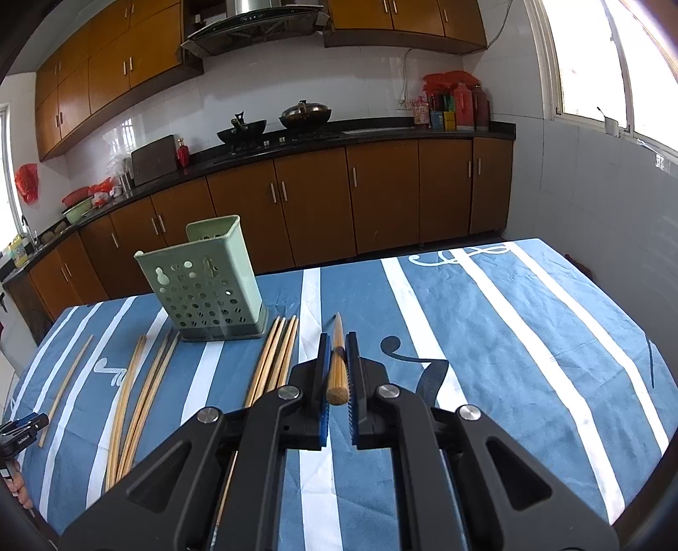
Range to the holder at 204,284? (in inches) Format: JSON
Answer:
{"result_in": 10.4}
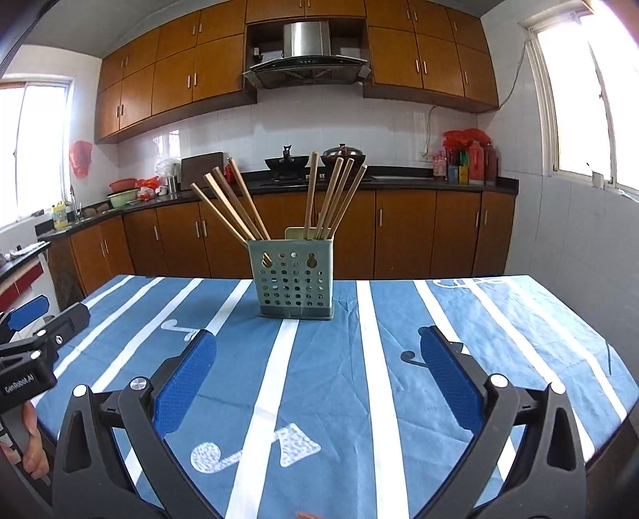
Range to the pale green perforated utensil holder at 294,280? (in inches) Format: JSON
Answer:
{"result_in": 15.2}
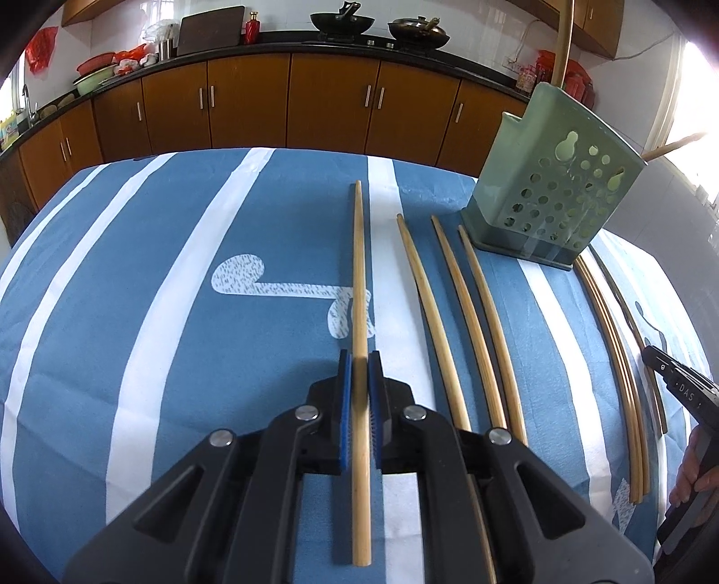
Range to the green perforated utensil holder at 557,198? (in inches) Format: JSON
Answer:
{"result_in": 6.4}
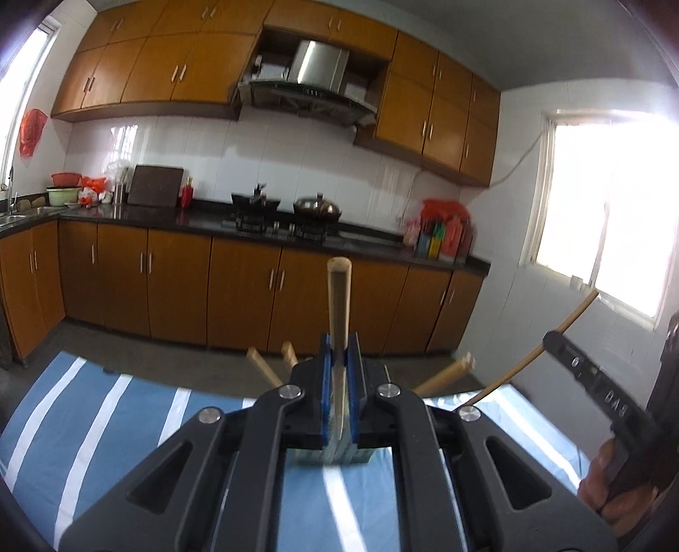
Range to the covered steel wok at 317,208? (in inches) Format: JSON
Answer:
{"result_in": 59.5}
